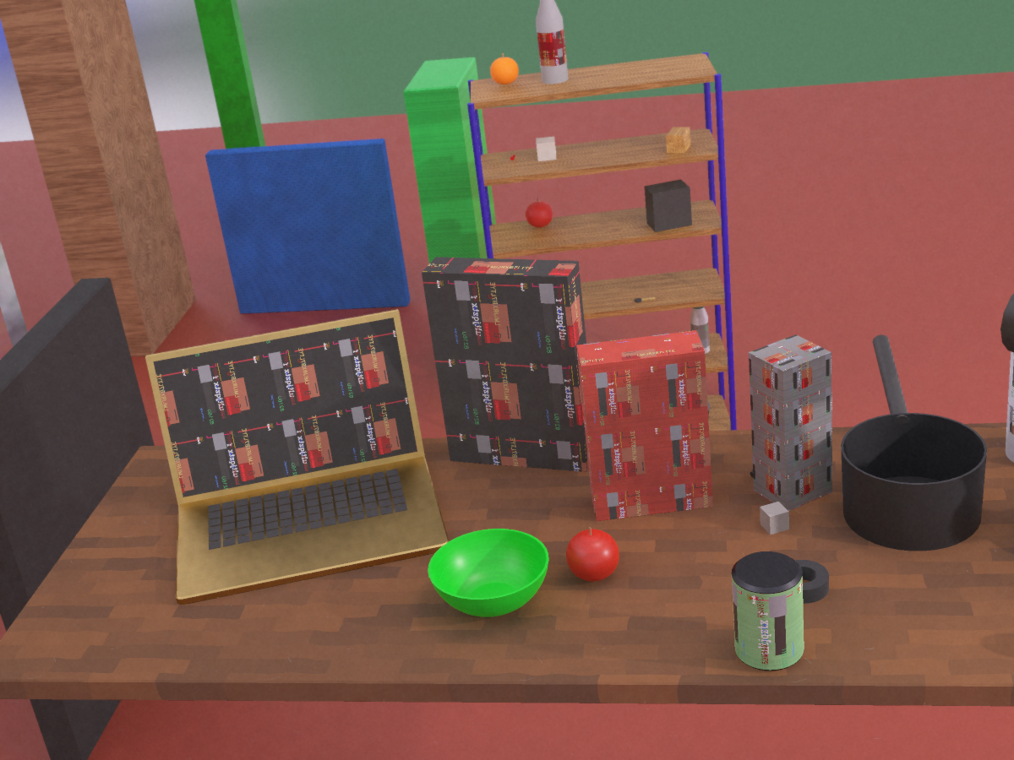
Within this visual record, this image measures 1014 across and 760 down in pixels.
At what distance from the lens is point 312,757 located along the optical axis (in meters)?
2.614

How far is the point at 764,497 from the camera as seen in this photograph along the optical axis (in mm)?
1806

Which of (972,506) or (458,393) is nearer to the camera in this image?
(972,506)

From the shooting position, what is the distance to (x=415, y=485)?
190.9cm

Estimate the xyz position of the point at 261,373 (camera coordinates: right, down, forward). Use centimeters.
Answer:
(-33.6, -0.9, 191.6)

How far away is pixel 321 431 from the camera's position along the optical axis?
1.945 meters

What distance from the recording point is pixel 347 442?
1954mm

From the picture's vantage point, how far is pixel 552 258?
4.622 meters

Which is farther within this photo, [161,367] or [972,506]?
[161,367]

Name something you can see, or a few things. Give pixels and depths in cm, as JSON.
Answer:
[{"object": "bowl", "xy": [489, 571], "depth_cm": 171.2}, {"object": "cube", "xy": [774, 518], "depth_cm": 172.2}]

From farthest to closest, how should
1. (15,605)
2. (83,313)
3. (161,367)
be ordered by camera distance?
(83,313) → (15,605) → (161,367)

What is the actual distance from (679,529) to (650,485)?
2.66 inches

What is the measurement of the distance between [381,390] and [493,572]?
360 millimetres

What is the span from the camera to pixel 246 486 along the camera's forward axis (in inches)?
76.54

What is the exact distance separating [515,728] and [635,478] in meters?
1.009

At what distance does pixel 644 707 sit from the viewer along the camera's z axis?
263.3 cm

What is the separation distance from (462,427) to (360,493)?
16.8cm

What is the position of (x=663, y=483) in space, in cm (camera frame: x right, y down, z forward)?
(19.9, 13.2, 177.9)
